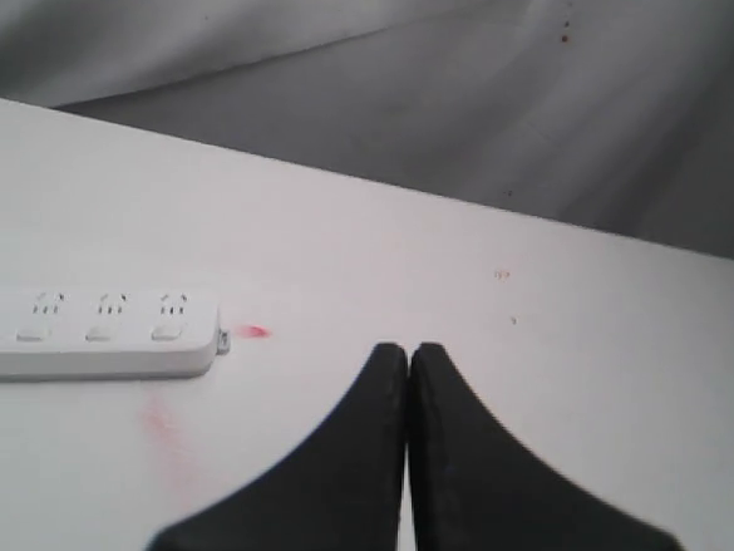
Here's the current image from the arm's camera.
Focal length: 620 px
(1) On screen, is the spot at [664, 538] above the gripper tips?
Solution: no
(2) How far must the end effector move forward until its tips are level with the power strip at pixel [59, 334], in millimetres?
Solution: ~280 mm
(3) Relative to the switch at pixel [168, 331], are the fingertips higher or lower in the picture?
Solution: lower
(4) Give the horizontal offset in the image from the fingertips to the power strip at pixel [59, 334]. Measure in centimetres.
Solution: left: 23.1 cm
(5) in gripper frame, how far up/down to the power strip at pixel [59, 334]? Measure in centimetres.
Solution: down: 13.2 cm
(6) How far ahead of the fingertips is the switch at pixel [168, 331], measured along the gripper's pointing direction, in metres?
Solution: ~0.292 m
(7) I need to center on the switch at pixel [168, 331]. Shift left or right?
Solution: left
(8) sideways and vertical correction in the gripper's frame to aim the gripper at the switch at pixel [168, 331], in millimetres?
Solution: left: 162 mm and down: 137 mm
